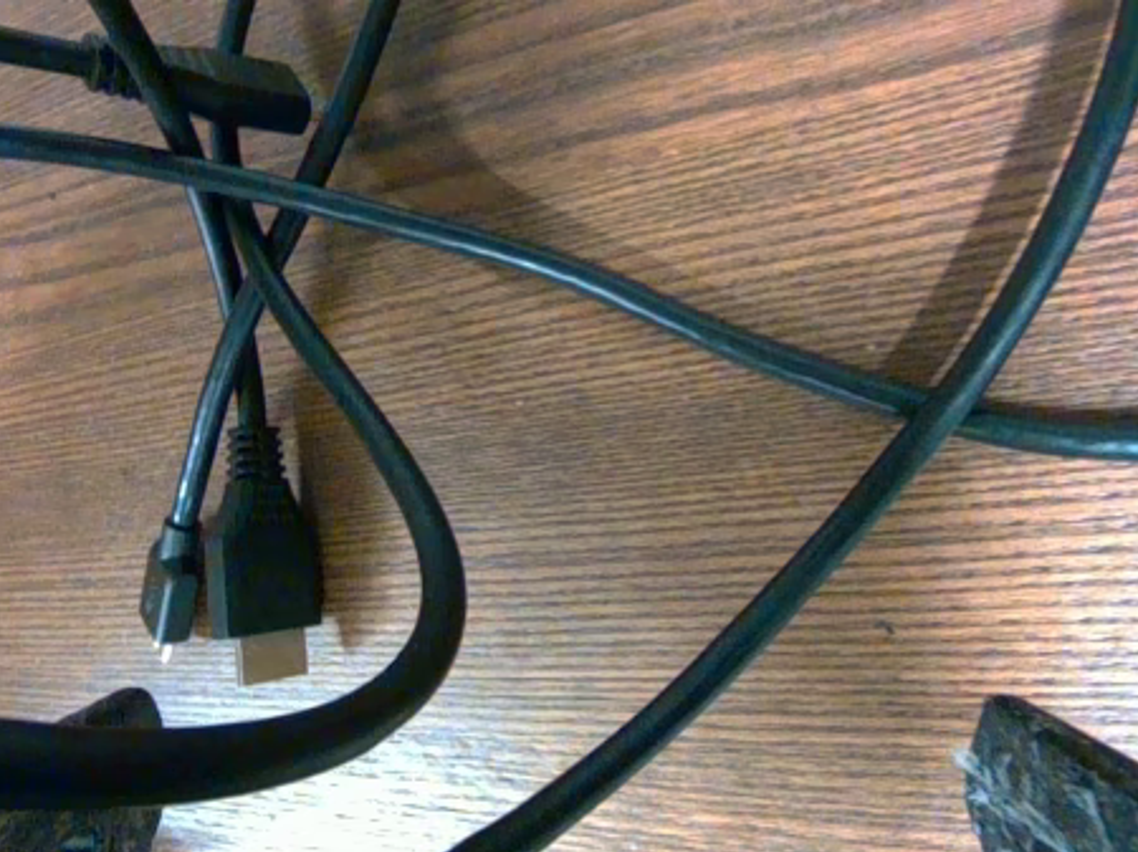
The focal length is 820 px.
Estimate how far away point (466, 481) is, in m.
0.161
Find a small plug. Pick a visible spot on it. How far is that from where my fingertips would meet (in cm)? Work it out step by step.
Where the fingertips would meet: pixel (568, 753), depth ≈ 9.5 cm
Small plug: pixel (168, 595), depth ≈ 17.8 cm
Forward = object depth - fingertip depth = 17.8 - 9.5 = 8.3 cm
Right of the fingertips ≈ -8.7 cm
Down from the fingertips ≈ -0.4 cm
Distance = sqrt(forward^2 + right^2 + down^2) = sqrt(8.3^2 + (-8.7)^2 + (-0.4)^2) = 12.0 cm
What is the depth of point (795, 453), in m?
0.135
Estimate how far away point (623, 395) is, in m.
0.147
